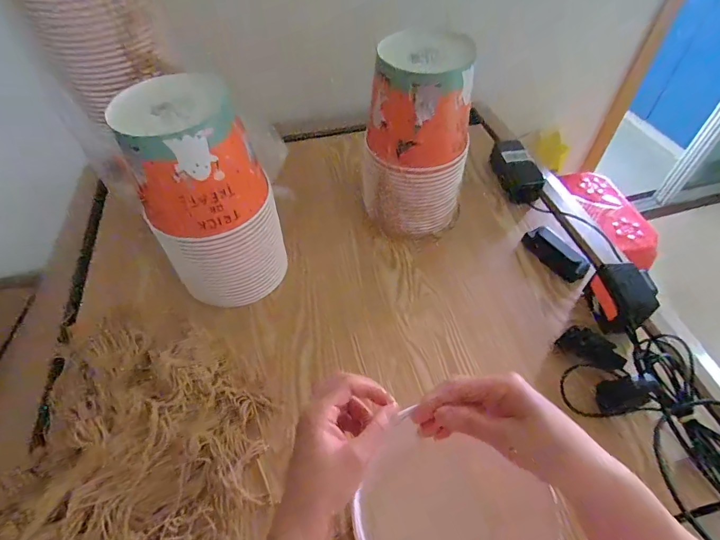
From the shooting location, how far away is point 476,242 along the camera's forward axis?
68.3 cm

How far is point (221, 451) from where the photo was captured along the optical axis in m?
0.44

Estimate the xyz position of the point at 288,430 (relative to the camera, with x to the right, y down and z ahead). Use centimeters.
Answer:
(-8.8, 19.7, 48.5)

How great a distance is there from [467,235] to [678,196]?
5.447ft

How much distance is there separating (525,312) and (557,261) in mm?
105

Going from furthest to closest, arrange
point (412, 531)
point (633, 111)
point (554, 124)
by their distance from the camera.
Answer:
point (633, 111) > point (554, 124) > point (412, 531)

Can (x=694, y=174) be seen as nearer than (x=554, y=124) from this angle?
No

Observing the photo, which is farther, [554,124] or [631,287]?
[554,124]

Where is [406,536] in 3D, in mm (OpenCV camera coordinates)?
(37, 211, 314)

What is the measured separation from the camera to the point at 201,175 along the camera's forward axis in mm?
427

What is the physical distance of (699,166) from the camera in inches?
65.24

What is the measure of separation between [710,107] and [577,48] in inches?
53.49

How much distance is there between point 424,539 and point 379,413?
0.10 metres

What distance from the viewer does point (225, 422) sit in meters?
0.46

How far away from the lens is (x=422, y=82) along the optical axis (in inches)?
19.55

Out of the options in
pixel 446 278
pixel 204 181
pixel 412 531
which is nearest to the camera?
pixel 412 531

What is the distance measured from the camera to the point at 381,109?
1.804 feet

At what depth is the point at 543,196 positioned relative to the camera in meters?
0.72

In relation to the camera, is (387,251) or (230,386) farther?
(387,251)

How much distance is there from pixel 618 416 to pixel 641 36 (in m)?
1.05

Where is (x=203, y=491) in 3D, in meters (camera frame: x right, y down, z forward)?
(-0.166, 0.235, 0.421)

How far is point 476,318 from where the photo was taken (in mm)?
582

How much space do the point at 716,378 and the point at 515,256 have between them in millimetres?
303
